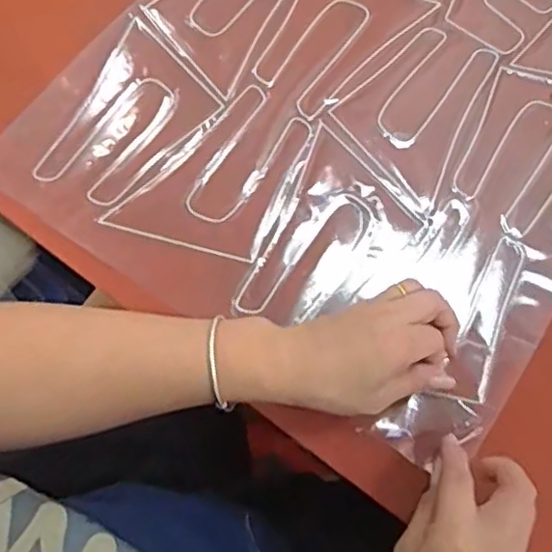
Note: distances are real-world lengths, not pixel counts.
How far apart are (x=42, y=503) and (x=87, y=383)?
6.6 cm

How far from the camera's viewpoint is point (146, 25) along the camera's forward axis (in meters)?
0.576

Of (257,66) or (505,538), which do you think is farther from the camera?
(257,66)

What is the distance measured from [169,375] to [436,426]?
7.08 inches

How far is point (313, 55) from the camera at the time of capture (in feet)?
1.774

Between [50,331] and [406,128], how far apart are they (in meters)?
0.297

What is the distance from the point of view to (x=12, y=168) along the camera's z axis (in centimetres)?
54.0

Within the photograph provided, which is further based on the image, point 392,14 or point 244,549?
point 392,14

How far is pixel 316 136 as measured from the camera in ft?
1.699

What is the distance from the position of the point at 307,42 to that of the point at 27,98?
0.770 ft

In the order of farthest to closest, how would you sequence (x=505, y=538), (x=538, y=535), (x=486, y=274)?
(x=486, y=274)
(x=538, y=535)
(x=505, y=538)

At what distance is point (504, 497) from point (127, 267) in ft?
1.011

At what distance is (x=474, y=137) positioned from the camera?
500 millimetres

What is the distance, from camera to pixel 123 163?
531 mm

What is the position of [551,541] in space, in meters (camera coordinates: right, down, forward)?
(0.178, 0.172, 0.407)

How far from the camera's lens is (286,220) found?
50.1 centimetres

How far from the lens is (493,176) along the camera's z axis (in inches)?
19.28

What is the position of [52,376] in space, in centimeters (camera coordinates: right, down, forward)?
(-11.9, 5.3, 38.4)

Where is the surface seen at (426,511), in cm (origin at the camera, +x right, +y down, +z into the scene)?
(9.2, 14.2, 39.2)

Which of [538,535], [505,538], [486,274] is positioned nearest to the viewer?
[505,538]

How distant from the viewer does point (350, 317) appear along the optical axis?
41.6 cm

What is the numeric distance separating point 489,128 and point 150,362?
1.037 feet

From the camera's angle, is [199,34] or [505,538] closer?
[505,538]
